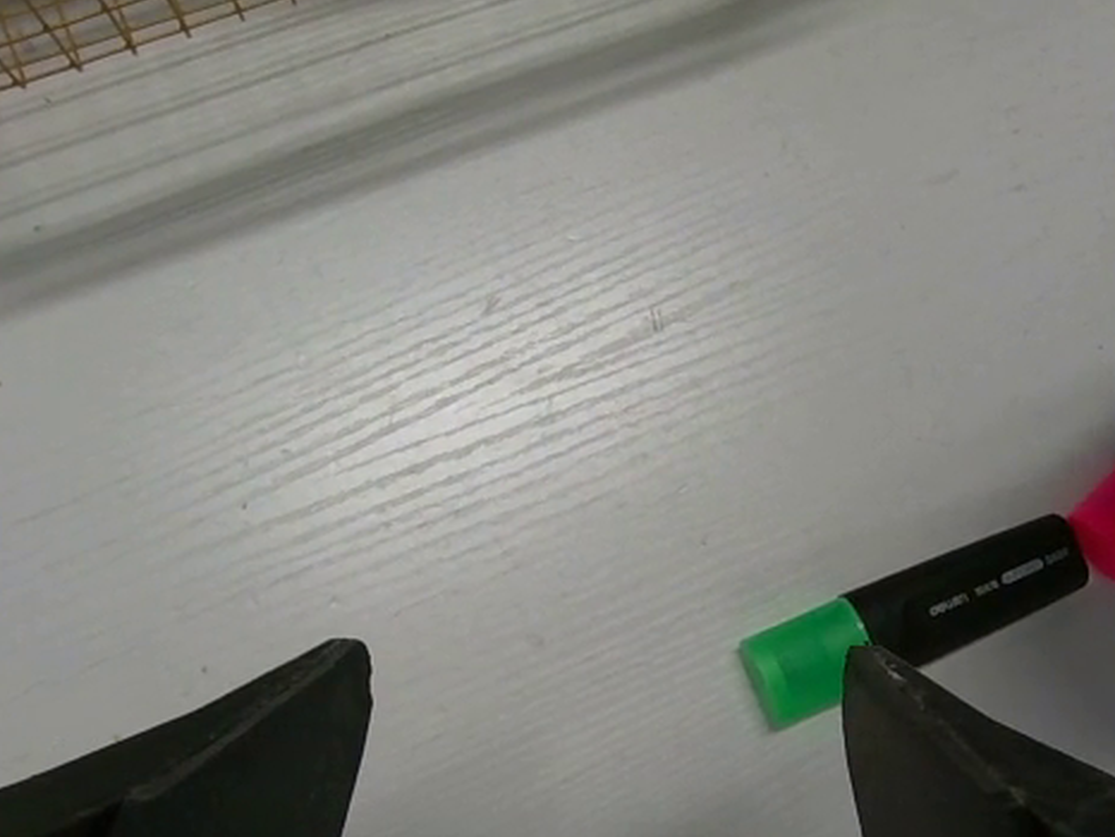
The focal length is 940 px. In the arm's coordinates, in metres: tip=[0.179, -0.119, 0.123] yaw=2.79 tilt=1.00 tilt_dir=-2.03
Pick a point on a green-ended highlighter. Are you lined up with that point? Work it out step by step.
Green-ended highlighter: at (927, 611)
Where the gripper would land if lowered vertically: (553, 663)
Gap right in the picture ≈ 0.103 m
Gap up in the picture ≈ 0.014 m
Picture right, in the arm's axes = (cos(yaw), sin(yaw)) = (cos(2.79), sin(2.79)) = (-0.939, 0.344)
Picture up, in the arm's axes = (-sin(yaw), cos(yaw)) = (-0.344, -0.939)
Move = gap right * picture right + gap up * picture up = 0.103 * (-0.939, 0.344) + 0.014 * (-0.344, -0.939) = (-0.102, 0.022) m
Target = tip + move = (0.179, -0.119) + (-0.102, 0.022) = (0.077, -0.097) m
Distance to move = sqrt((-0.102)^2 + 0.022^2) = 0.104 m
Lined up (within 0.02 m)? 0.104 >= 0.02, so no
